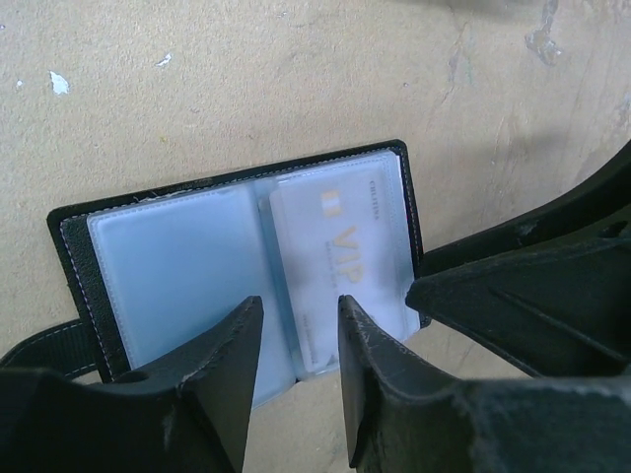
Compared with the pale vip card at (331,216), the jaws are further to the left in the image.
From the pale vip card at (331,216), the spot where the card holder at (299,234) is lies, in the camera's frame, 1.4 cm to the left, 0.8 cm down and 0.5 cm back.
